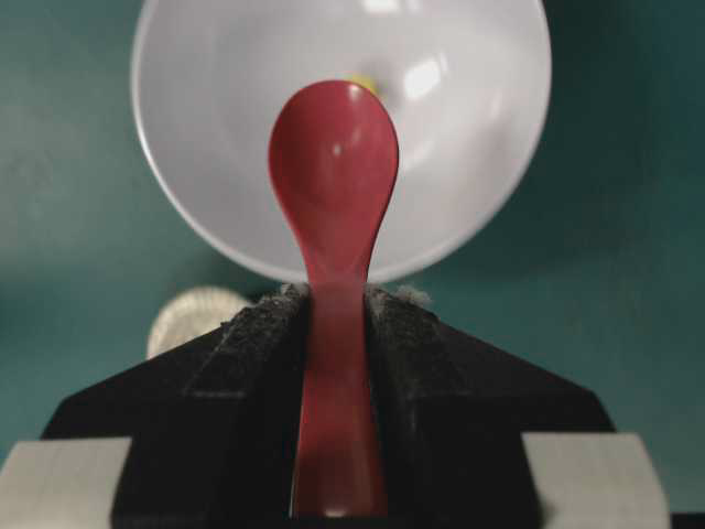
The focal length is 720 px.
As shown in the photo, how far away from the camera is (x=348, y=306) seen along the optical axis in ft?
0.53

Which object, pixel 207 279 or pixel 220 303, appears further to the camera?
pixel 207 279

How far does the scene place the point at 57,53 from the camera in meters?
0.35

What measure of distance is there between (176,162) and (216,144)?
0.080 ft

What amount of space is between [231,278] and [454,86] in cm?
13.4

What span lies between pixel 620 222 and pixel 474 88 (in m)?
0.09

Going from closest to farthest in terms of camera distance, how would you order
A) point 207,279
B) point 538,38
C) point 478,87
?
1. point 538,38
2. point 478,87
3. point 207,279

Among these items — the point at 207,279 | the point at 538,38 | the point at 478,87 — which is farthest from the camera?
the point at 207,279

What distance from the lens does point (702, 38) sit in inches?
11.76

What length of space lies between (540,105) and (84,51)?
225 mm

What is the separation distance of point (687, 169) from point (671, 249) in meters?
0.03

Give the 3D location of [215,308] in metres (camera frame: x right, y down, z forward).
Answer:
(-0.054, 0.014, 0.295)

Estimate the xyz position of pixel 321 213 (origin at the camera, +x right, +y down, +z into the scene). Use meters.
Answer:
(-0.007, -0.015, 0.177)

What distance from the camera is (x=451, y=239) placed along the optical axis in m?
0.25

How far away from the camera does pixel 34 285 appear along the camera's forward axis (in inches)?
14.12

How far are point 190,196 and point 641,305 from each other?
0.19m

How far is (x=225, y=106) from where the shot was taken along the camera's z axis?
30.2 cm

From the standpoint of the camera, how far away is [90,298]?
0.35m

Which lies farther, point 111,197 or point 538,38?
point 111,197

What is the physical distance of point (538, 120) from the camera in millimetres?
244

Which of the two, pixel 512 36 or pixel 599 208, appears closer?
pixel 512 36

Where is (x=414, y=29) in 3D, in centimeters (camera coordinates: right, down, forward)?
(2.9, -10.5, 30.7)

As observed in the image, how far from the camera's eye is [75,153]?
351 mm
